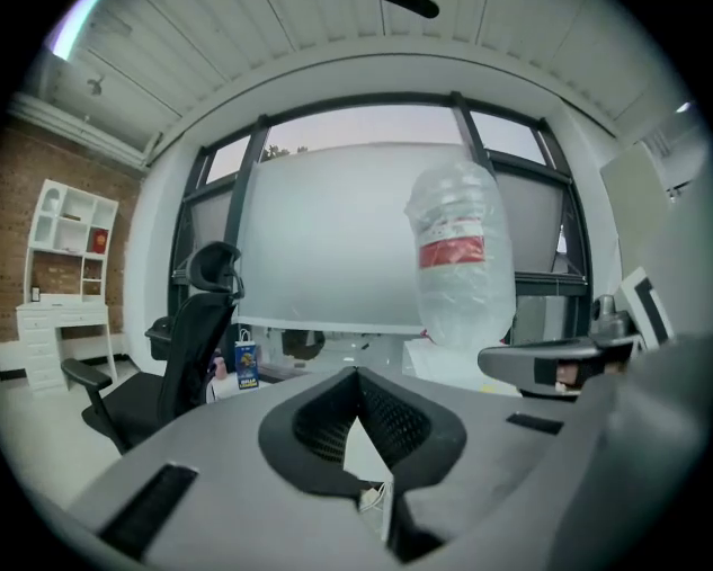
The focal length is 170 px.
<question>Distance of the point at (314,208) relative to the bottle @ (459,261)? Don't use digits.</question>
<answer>Nine hundred thirty-three millimetres</answer>
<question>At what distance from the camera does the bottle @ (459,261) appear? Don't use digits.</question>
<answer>Three hundred twenty-one millimetres</answer>
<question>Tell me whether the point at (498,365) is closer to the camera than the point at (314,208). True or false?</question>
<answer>True</answer>
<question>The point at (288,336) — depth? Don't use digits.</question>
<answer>One thousand sixty-nine millimetres</answer>
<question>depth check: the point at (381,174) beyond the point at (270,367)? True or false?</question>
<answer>False</answer>
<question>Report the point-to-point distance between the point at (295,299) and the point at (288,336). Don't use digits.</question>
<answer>Two hundred seventy-one millimetres</answer>
